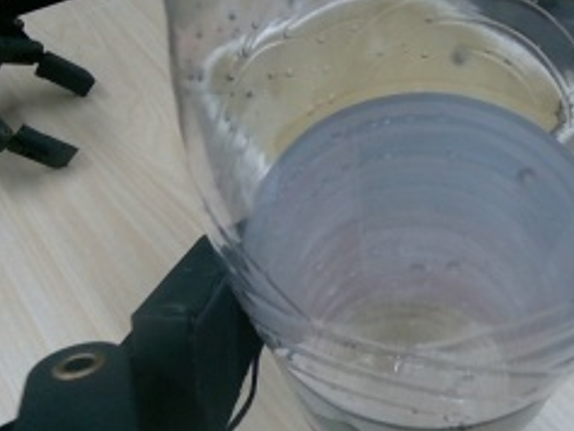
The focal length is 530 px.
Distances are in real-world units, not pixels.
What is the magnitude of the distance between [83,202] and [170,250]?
0.08m

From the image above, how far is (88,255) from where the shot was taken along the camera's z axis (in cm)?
38.4

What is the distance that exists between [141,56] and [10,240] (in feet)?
0.69

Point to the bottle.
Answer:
(420, 209)

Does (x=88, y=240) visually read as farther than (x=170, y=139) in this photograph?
No

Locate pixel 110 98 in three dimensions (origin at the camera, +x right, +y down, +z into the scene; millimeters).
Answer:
(-148, -101, 482)

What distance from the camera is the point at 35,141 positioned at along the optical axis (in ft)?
1.32

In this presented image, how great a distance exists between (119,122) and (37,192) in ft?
0.28

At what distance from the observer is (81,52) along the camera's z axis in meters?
0.52

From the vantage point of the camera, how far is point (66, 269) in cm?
37.7

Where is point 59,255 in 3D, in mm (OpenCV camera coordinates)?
(-152, 27, 385)

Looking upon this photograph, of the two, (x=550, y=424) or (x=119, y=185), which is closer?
(x=550, y=424)

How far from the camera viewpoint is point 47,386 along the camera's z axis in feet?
0.22

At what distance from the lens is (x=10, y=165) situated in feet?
1.44

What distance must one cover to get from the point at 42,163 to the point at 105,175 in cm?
4.3

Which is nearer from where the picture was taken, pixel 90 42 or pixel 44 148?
pixel 44 148

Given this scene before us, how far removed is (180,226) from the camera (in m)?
0.40

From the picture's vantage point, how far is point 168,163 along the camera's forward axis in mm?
432
